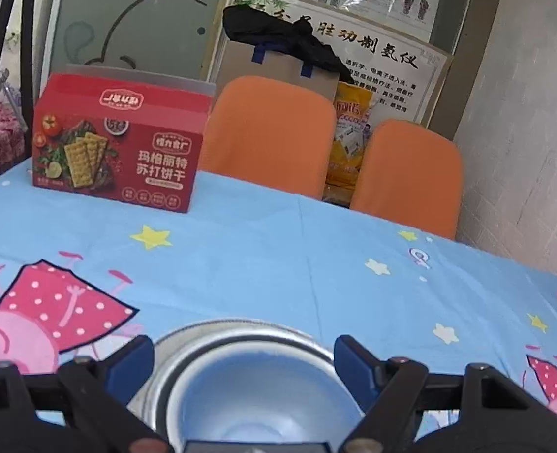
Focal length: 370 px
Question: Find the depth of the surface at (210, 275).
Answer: 0.370 m

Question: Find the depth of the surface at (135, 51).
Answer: 1.351 m

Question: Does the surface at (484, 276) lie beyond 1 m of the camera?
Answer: Nope

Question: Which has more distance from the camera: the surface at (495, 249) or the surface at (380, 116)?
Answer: The surface at (380, 116)

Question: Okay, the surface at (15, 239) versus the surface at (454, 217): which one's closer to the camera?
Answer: The surface at (15, 239)

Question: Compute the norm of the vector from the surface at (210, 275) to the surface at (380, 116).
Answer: 1.298 m

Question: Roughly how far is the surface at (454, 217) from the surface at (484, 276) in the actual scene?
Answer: 0.575 m

